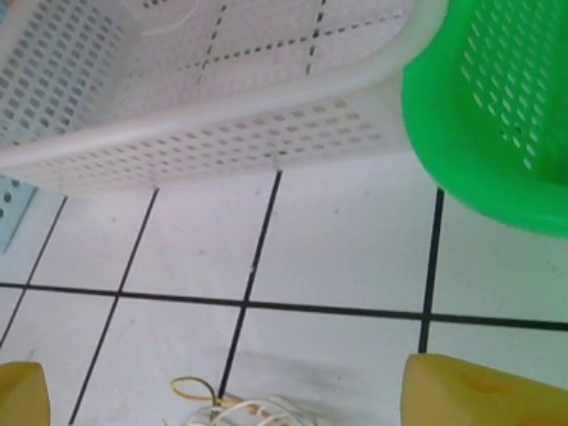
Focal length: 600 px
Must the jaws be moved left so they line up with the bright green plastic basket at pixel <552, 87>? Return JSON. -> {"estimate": false}
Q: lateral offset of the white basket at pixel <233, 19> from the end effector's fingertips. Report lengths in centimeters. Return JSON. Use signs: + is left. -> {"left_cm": -1.7}
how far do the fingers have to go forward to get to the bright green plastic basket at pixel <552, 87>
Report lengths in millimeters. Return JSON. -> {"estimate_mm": 202}
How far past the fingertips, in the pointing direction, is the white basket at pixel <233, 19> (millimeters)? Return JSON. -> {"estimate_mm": 423}
